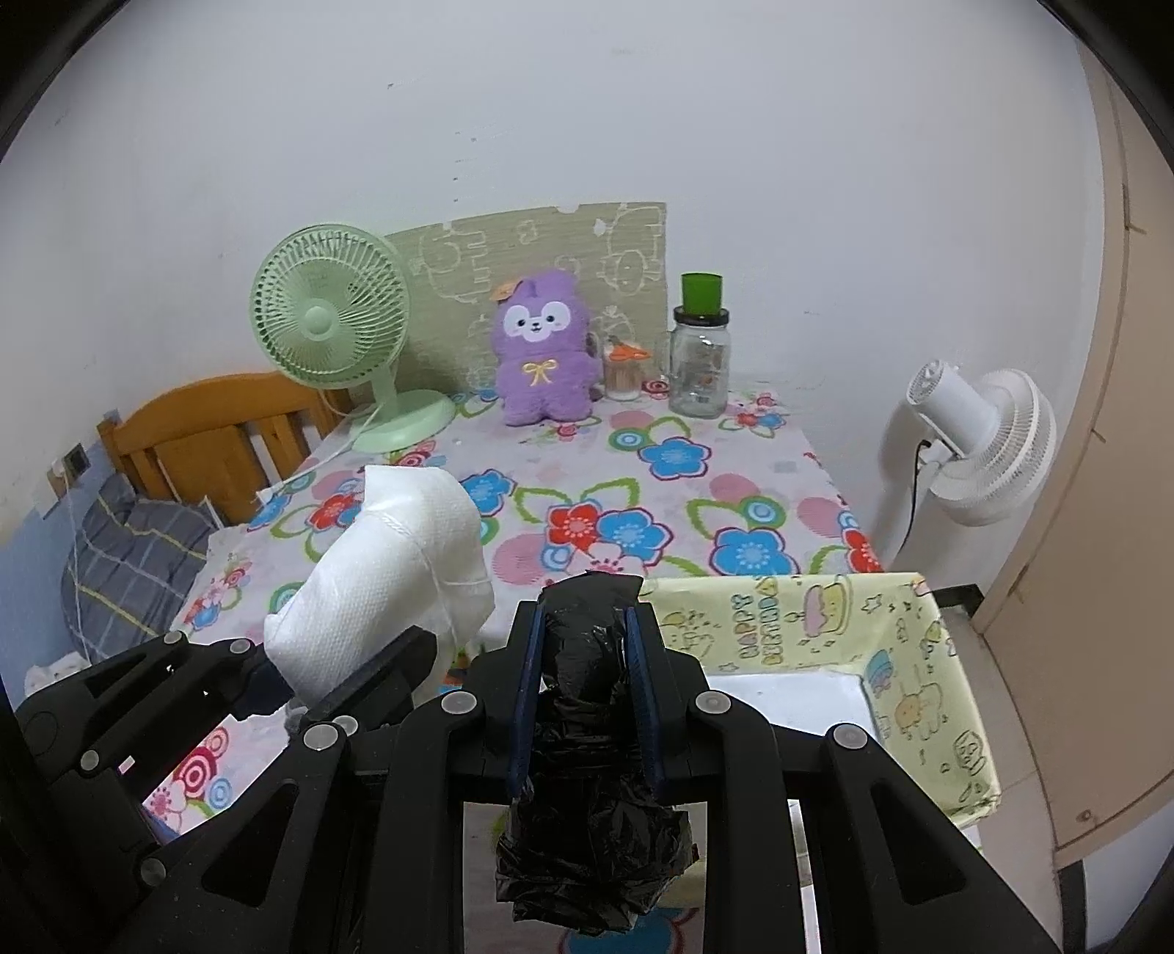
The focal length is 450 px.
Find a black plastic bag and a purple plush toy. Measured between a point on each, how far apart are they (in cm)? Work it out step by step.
Black plastic bag: at (588, 853), depth ≈ 8.8 cm
Purple plush toy: at (548, 372), depth ≈ 57.5 cm
Difference across the image ≈ 26.2 cm
Depth difference = 57.5 - 8.8 = 48.7 cm
Straight-line distance = √(difference across the image² + depth difference²) = √(26.2² + 48.7²) = 55.3 cm
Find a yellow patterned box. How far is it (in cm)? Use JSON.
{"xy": [874, 627], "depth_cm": 23.7}
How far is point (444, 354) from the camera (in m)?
0.702
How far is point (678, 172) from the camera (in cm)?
51.1
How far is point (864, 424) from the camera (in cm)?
73.0
